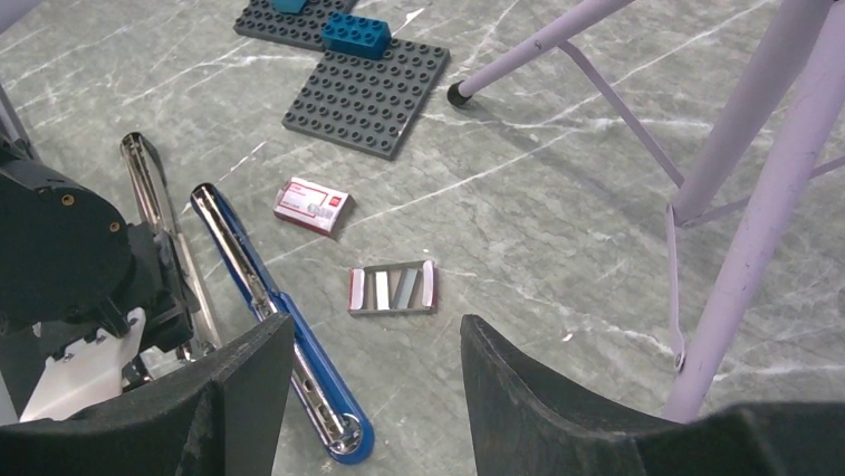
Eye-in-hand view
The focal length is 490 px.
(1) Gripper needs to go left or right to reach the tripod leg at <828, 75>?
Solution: Right
